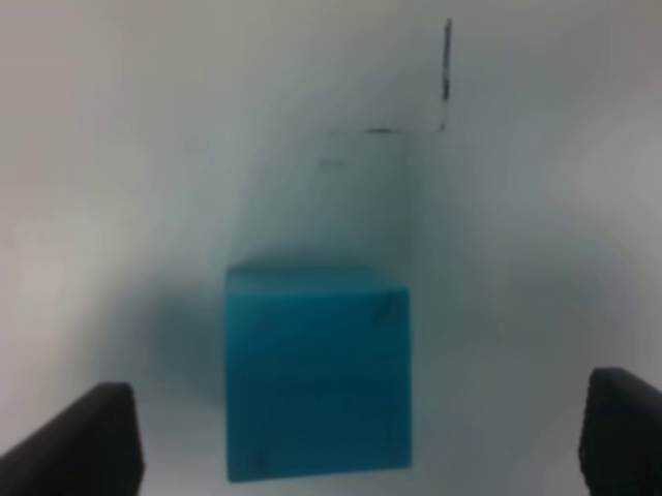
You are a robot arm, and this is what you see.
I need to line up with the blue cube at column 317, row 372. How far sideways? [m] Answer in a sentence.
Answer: The left/right gap between the gripper fingers and the blue cube at column 317, row 372 measures 0.005 m to the left.
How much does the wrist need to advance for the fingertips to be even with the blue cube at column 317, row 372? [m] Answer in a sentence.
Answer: The fingertips would draw level with the blue cube at column 317, row 372 after a forward move of 0.007 m.
